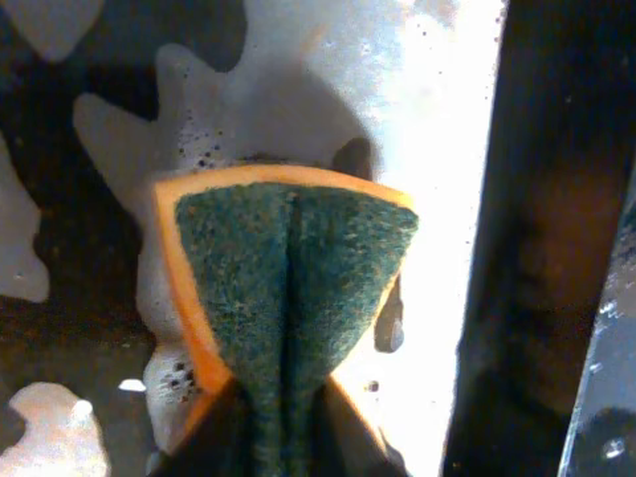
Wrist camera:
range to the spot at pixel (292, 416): 8 cm.
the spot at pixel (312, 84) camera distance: 10 cm.
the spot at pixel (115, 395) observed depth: 10 cm.
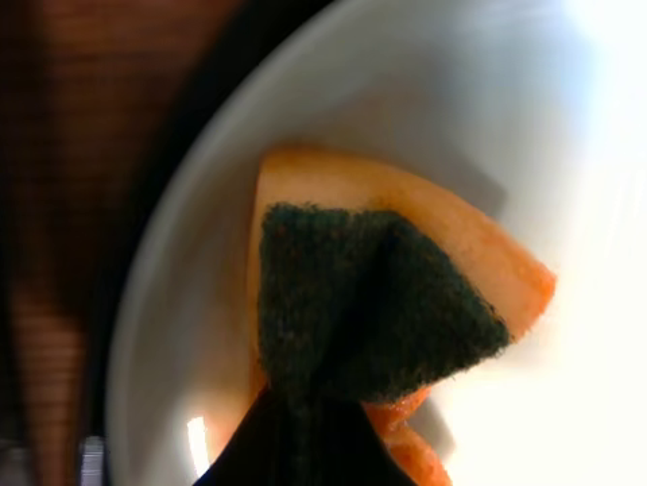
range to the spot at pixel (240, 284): 9 cm.
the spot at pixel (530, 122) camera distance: 9 cm.
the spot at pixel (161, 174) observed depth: 9 cm.
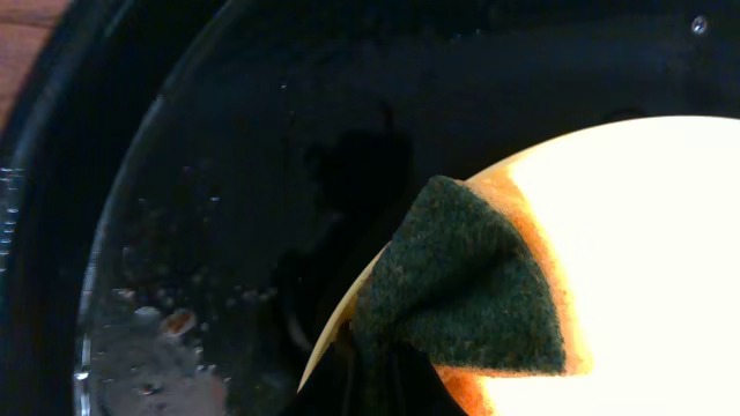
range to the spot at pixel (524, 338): 10 cm.
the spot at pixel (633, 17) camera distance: 10 cm.
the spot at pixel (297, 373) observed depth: 10 cm.
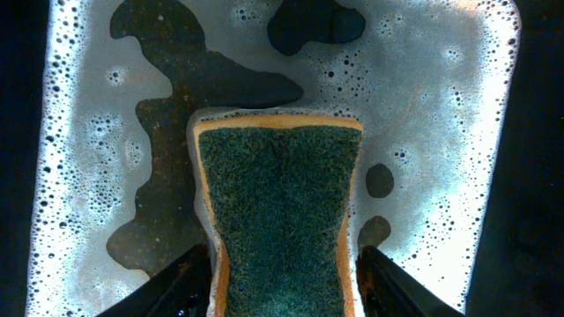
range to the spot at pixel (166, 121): 11 cm.
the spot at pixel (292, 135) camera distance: 8 cm.
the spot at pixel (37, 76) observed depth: 10 cm.
